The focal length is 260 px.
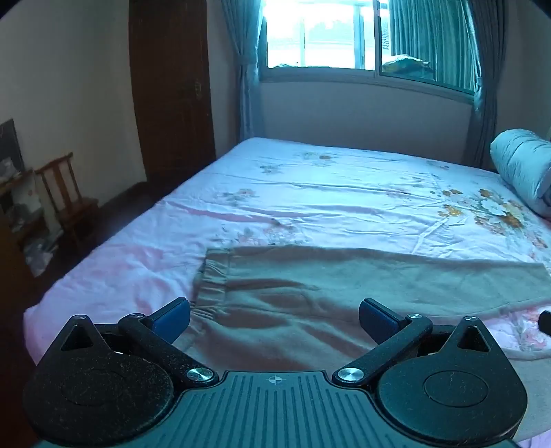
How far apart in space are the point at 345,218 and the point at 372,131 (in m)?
1.240

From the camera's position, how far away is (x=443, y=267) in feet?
1.520

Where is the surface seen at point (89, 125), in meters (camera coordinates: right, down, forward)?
(-1.487, -0.910, 1.522)

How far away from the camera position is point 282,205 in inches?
28.72

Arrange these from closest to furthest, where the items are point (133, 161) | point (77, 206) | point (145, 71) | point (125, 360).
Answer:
point (125, 360), point (77, 206), point (145, 71), point (133, 161)

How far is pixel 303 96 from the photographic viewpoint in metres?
1.576

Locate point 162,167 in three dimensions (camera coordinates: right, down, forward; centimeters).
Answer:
(-104.4, -65.8, 217.1)

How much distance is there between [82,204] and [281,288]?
5.993 ft

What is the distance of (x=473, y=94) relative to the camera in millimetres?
1210

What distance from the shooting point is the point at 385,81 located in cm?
139.2

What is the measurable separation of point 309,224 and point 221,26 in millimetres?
1763

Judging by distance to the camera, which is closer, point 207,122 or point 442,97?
point 442,97

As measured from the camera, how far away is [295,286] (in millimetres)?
412

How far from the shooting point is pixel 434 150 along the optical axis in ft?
4.906

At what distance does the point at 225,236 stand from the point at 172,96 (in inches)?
71.00

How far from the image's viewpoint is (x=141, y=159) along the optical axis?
2.187m

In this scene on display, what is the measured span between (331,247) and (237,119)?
146.5cm

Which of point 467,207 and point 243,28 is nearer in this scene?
point 467,207

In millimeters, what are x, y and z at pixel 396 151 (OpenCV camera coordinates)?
(845, -608, 1577)

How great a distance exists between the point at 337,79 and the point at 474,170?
3.476 feet

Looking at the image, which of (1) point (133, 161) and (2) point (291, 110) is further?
(1) point (133, 161)

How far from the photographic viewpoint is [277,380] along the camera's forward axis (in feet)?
0.199

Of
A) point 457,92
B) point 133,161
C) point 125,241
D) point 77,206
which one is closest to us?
point 125,241
